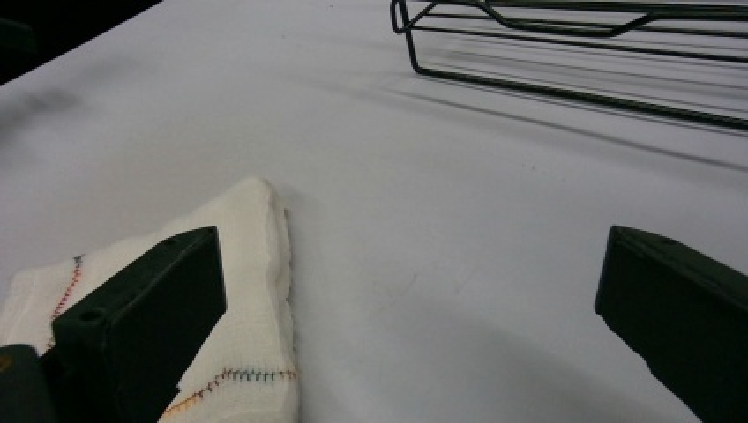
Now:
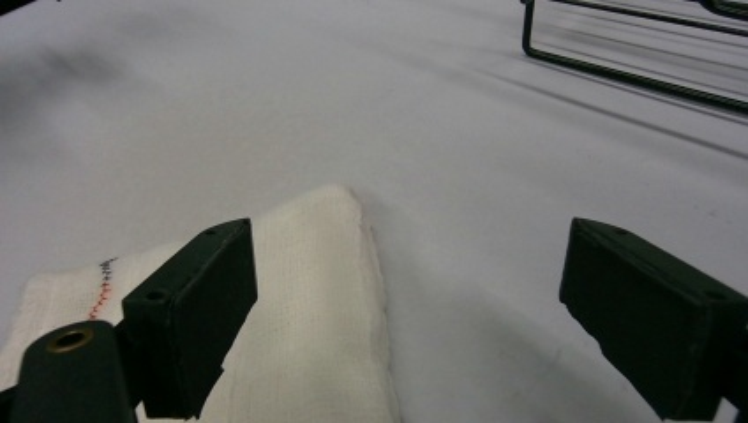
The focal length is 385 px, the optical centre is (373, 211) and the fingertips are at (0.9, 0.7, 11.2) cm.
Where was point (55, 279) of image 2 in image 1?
[37, 270]
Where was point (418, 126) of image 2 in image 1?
[330, 134]
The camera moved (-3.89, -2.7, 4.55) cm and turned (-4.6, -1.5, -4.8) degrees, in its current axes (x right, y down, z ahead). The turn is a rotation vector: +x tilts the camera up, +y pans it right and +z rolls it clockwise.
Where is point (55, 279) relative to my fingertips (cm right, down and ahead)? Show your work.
Same point in image 1: (37, 270)
Lens distortion: small
Without the rotation = (37, 270) rotated by (4.6, 1.5, 4.8) degrees = (54, 211)
Parallax in y = 211 − 279 = -68 px
Pixels from centre = 211 − 211 = 0 px
Depth = (focal length × move down − pixels from centre × move ahead) ÷ parallax = (385 × (-2.7) − 0 × 4.55) ÷ (-68) = (-1039.5 − 0) ÷ (-68) = -1039.5 ÷ (-68) = 15.3 cm
Right of the camera ≈ -12.8 cm
Down from the camera ≈ 2.8 cm
Offset = (right, down, depth) − fingertips = (-12.8, 2.8, 15.3) − (0.9, 0.7, 11.2) = (-13.7, 2.1, 4.1) cm
Would the fingertips close on that exact spot? no
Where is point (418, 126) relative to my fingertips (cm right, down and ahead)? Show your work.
Same point in image 1: (330, 134)
Lens distortion: small
Without the rotation = (330, 134) rotated by (4.6, 1.5, 4.8) degrees = (347, 99)
Parallax in x = 347 − 418 = -71 px
Pixels from centre = 347 − 373 = -26 px
Depth = (focal length × move right − pixels from centre × move ahead) ÷ parallax = (385 × (-3.89) − (-26) × 4.55) ÷ (-71) = (-1497.65 − (-118.3)) ÷ (-71) = -1379.35 ÷ (-71) = 19.4 cm
Right of the camera = (x − centre x) × depth ÷ focal length = (418 − 373) × 19.4 ÷ 385 = 2.3 cm
Down from the camera = (y − centre y) × depth ÷ focal length = (126 − 211) × 19.4 ÷ 385 = -4.3 cm
Offset = (right, down, depth) − fingertips = (2.3, -4.3, 19.4) − (0.9, 0.7, 11.2) = (1.4, -5.0, 8.2) cm
Would the fingertips close on that exact spot? no
